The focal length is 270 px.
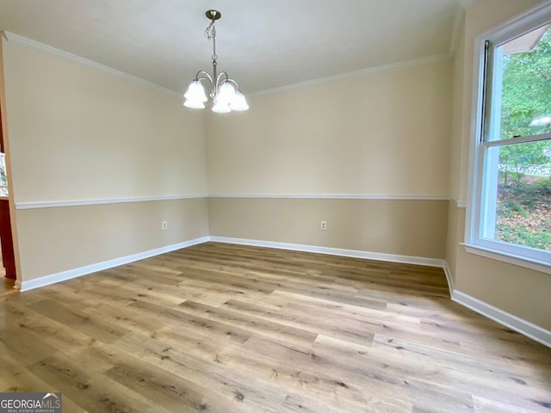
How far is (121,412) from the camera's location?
1.26m

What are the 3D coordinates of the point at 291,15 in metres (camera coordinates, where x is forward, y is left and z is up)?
(2.34, -0.14, 1.67)

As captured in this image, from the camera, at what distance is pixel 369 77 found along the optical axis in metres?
3.52

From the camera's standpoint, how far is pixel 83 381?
147 centimetres

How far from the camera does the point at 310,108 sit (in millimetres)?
3938

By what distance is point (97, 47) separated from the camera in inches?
112

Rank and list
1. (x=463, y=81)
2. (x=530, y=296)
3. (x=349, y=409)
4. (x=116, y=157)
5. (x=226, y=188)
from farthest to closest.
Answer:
(x=226, y=188), (x=116, y=157), (x=463, y=81), (x=530, y=296), (x=349, y=409)

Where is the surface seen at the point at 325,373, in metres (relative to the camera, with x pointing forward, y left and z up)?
(1.51, -0.28, -0.94)

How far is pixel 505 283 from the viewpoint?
1.97 m

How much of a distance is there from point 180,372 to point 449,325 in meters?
1.90

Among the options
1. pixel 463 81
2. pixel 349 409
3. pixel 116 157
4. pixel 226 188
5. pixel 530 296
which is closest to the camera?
pixel 349 409

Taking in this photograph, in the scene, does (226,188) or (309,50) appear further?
(226,188)

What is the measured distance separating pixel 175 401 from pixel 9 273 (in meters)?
3.14

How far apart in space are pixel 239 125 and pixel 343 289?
3.15 metres

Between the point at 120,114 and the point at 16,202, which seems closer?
the point at 16,202

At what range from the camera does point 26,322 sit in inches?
83.6

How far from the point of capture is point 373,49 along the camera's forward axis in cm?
298

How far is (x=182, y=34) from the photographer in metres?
2.60

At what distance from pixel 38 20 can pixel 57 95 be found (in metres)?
0.79

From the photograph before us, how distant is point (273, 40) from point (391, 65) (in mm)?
1596

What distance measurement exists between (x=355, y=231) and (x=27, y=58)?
13.8 ft

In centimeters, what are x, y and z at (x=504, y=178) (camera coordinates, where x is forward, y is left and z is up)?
(206, -176, 22)

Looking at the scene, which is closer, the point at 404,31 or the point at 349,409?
the point at 349,409
